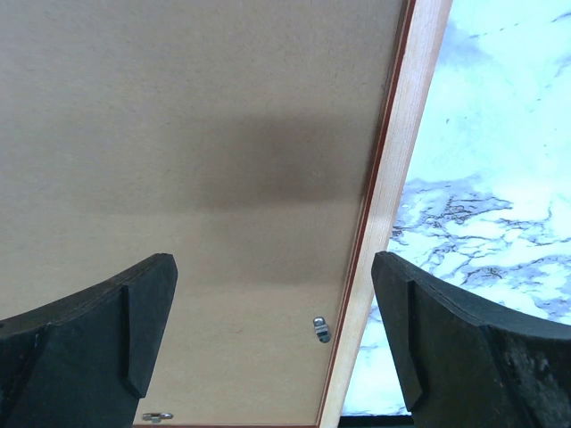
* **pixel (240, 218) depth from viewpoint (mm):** 195
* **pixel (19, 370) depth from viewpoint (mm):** 64
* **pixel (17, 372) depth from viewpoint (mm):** 63
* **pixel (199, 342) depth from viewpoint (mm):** 242
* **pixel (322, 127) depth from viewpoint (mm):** 171
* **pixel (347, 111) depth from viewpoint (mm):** 168
